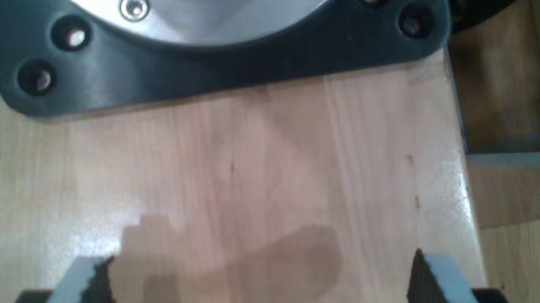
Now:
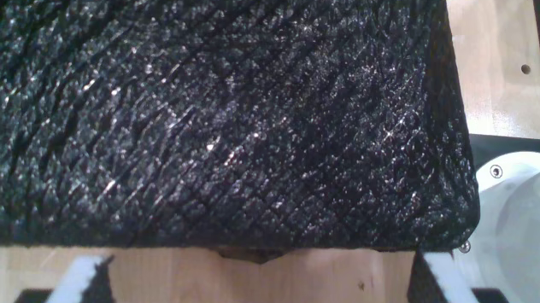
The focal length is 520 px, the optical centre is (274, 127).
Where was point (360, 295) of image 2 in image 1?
out of view
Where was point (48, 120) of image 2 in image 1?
out of view
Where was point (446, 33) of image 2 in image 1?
out of view
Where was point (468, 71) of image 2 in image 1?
out of view
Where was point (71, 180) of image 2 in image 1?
out of view
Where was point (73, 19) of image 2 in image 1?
out of view
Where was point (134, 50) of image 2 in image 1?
out of view
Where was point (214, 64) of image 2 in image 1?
out of view
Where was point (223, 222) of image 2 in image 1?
out of view
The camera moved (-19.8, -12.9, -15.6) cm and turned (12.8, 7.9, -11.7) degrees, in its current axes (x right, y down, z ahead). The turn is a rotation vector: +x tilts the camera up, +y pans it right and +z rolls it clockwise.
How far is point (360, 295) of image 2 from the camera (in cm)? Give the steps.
In image 1: out of view, so can't triangulate
Estimated depth ~ 31.0 cm
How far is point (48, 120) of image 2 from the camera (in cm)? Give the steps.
In image 1: out of view, so can't triangulate
Estimated depth ~ 20.6 cm
